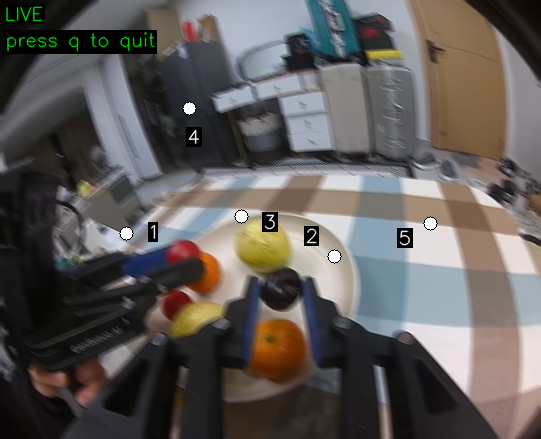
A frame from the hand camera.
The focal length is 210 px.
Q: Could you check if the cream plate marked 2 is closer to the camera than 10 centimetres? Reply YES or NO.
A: NO
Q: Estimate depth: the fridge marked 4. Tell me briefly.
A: From the viewpoint of this photo, the fridge marked 4 is 184.8 centimetres away.
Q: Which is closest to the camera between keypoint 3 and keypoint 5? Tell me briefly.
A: In the comparison between keypoint 3 and keypoint 5, the closer to the camera is keypoint 5.
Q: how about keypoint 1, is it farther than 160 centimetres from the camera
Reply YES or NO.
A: NO
